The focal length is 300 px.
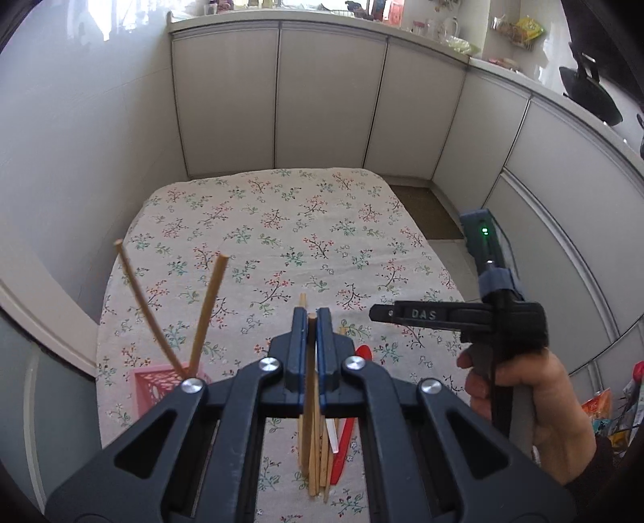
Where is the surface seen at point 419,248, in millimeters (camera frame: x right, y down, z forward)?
(211, -8, 448)

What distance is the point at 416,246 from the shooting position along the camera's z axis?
1.479 feet

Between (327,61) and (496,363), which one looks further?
(327,61)

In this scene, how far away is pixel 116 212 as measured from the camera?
0.456 meters

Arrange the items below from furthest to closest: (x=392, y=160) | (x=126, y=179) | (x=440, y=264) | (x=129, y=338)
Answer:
(x=392, y=160) → (x=126, y=179) → (x=440, y=264) → (x=129, y=338)

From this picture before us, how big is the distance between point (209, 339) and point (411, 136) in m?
1.073

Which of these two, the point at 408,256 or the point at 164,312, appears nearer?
the point at 164,312

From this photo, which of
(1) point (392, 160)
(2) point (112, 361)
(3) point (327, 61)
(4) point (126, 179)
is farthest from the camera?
(1) point (392, 160)

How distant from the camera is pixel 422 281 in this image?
15.51 inches

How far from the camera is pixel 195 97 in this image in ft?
2.338

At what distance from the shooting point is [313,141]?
36.67 inches

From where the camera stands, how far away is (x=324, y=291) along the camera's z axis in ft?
1.216

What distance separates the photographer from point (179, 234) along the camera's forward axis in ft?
1.365

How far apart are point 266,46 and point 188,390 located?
3.070 ft

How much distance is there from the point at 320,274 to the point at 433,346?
0.683 feet

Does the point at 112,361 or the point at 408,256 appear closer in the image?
the point at 112,361

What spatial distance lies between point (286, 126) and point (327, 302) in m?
0.765

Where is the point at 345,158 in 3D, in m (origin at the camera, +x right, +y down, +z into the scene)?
(0.152, -0.405, 1.007)

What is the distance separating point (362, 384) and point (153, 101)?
0.872 m

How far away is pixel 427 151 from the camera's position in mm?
1008

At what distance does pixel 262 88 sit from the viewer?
0.736 metres

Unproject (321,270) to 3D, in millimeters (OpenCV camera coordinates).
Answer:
(17, 28, 397)

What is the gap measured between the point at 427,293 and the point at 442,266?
9.0cm
